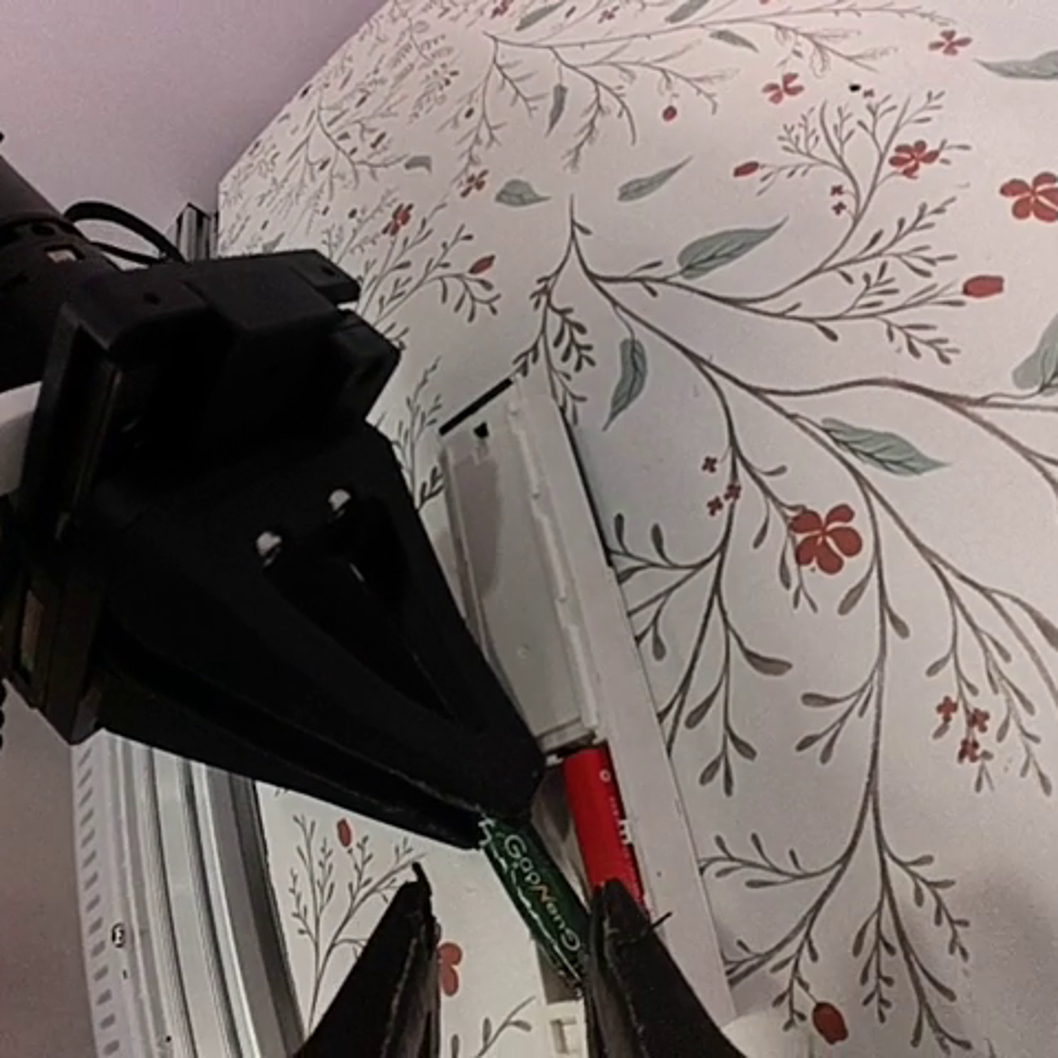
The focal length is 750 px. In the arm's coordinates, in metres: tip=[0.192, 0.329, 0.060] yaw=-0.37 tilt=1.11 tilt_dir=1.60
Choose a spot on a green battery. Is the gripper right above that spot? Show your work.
Green battery: at (547, 902)
Going straight down, the gripper lands at: (660, 903)
Error right in the image ≈ -0.013 m
Error up in the image ≈ 0.001 m
Image right, in the arm's axes = (cos(yaw), sin(yaw)) = (cos(-0.37), sin(-0.37)) = (0.932, -0.362)
Image up, in the arm's axes = (-sin(yaw), cos(yaw)) = (0.362, 0.932)
Move = error right × image right + error up × image up = -0.013 × (0.932, -0.362) + 0.001 × (0.362, 0.932) = (-0.012, 0.006) m
Goal = tip + move = (0.192, 0.329) + (-0.012, 0.006) = (0.180, 0.335) m
Distance to move = √((-0.012)² + 0.006²) = 0.013 m
Lined up (within 0.02 m)? 0.013 < 0.02, so yes
